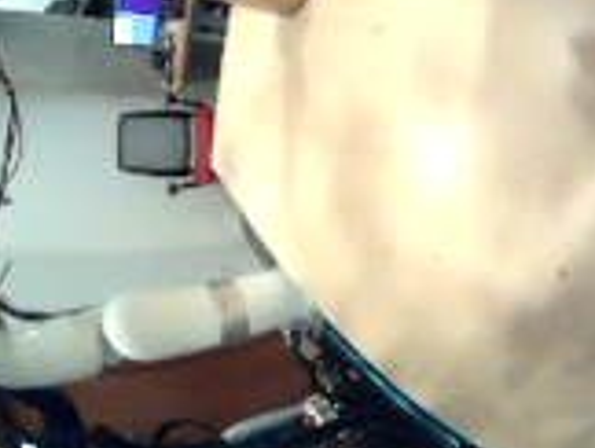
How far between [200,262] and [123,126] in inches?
42.78

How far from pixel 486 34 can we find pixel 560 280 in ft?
0.593

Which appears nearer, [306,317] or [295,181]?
[295,181]

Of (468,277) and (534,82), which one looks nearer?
(534,82)

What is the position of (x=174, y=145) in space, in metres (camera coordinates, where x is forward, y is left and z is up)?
(1.821, 0.868, 0.485)

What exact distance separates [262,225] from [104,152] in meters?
2.012

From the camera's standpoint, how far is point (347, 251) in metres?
0.318

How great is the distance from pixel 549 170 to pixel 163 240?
84.53 inches

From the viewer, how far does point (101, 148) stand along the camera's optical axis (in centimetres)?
186.2

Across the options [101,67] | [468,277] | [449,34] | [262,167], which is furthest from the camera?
[101,67]

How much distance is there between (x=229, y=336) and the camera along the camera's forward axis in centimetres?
43.3

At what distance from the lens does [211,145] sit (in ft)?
5.577

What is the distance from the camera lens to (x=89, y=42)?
1669mm

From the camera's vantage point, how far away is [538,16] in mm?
98

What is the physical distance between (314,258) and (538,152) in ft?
0.950

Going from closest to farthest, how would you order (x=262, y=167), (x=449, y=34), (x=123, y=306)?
1. (x=449, y=34)
2. (x=123, y=306)
3. (x=262, y=167)

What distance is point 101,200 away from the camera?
1.770 metres

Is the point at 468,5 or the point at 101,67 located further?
the point at 101,67

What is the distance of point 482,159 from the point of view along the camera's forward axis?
0.546 ft

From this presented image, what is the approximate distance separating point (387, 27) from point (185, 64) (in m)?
1.194

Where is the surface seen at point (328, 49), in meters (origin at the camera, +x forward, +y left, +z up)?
(0.272, -0.033, 0.197)

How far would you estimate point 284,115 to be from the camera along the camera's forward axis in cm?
38.0

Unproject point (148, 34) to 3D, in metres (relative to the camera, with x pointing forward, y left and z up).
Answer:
(1.565, 1.158, 1.232)
